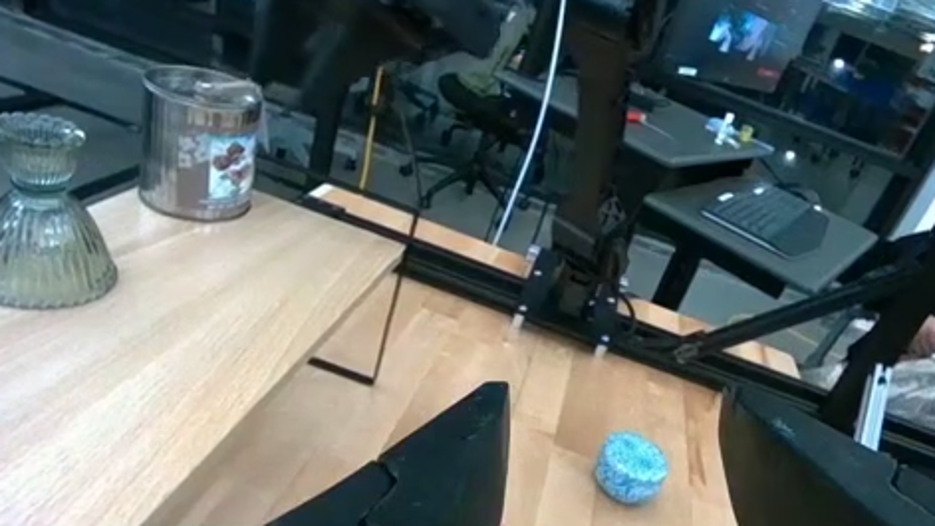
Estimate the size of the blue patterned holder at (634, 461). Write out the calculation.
True span ~ 6.2 cm
Opposite edges: (615, 499), (645, 439)
Span in pixels = sqrt((645 - 615)**2 + (499 - 439)**2) = 67 px
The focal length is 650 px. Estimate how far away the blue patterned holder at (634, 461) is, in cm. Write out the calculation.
Distance = focal length * true span / span in pixels = 650 * 6.2 / 67 = 60.1 cm
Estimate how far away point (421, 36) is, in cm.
34.9
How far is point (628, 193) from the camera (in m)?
1.219
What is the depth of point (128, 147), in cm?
261.3
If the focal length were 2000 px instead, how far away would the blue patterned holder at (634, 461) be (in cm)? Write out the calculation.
Distance = focal length * true span / span in pixels = 2000 * 6.2 / 67 = 185.1 cm
